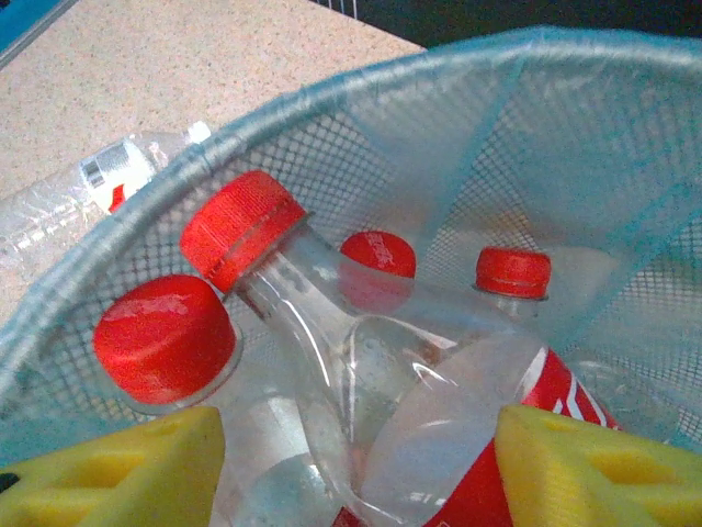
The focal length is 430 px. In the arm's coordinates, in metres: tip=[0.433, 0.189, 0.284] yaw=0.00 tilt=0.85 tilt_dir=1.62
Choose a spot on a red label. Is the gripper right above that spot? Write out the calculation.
Red label: at (476, 502)
Spot straight below the gripper: (361, 428)
Error right in the picture ≈ 0.025 m
Error up in the picture ≈ -0.015 m
Picture right, in the arm's axes = (cos(yaw), sin(yaw)) = (cos(0.00), sin(0.00)) = (1.000, 0.000)
Picture up, in the arm's axes = (-sin(yaw), cos(yaw)) = (0.000, 1.000)
Move = error right * picture right + error up * picture up = 0.025 * (1.000, 0.000) + (-0.015) * (0.000, 1.000) = (0.025, -0.015) m
New position = tip + move = (0.433, 0.189) + (0.025, -0.015) = (0.458, 0.174) m
Distance to move = sqrt(0.025^2 + (-0.015)^2) = 0.029 m
Lined up (within 0.02 m)? 0.029 >= 0.02, so no
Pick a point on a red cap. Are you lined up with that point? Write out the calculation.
Red cap: at (245, 219)
Spot straight below the gripper: (361, 428)
Error right in the picture ≈ -0.026 m
Error up in the picture ≈ 0.046 m
Picture right, in the arm's axes = (cos(yaw), sin(yaw)) = (cos(0.00), sin(0.00)) = (1.000, 0.000)
Picture up, in the arm's axes = (-sin(yaw), cos(yaw)) = (0.000, 1.000)
Move = error right * picture right + error up * picture up = -0.026 * (1.000, 0.000) + 0.046 * (0.000, 1.000) = (-0.026, 0.046) m
New position = tip + move = (0.433, 0.189) + (-0.026, 0.046) = (0.407, 0.235) m
Distance to move = sqrt((-0.026)^2 + 0.046^2) = 0.053 m
Lined up (within 0.02 m)? 0.053 >= 0.02, so no
